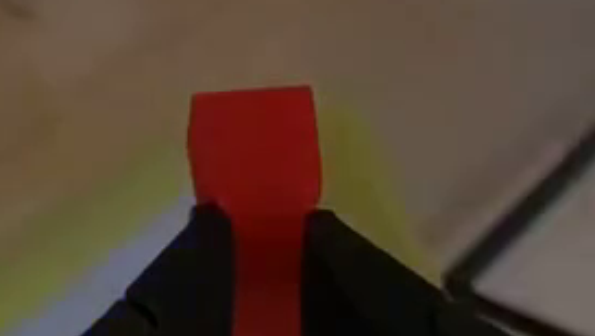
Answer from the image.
(1) Depth-wise, how much farther is the spot at pixel column 434, row 236 than the spot at pixel column 212, row 81?
Solution: ~6 cm
(2) Depth-wise, how much farther is the spot at pixel column 378, row 175 than the spot at pixel column 35, row 199?
Solution: ~6 cm
(3) Depth-wise, how much farther is the spot at pixel column 367, row 188 than the spot at pixel column 88, row 33?
Solution: ~6 cm
(4) Tell me the distance from the camera to the spot at pixel column 310, row 79.
Solution: ~20 cm
(5) How far from the spot at pixel column 434, row 236 is the spot at pixel column 367, row 188?
Solution: ~4 cm
